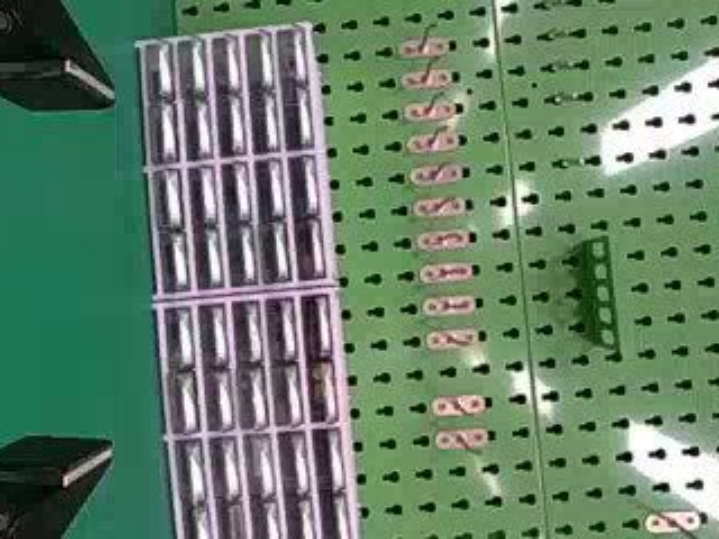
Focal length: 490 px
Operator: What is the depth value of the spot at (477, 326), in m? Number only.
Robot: 0.735
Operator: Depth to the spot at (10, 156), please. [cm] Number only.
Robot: 36.9
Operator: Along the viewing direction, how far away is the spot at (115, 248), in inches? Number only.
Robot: 20.2
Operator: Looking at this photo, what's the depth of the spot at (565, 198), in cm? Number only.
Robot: 75.3
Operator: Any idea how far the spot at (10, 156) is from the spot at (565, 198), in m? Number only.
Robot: 0.703
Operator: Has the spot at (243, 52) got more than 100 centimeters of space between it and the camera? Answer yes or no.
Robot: no
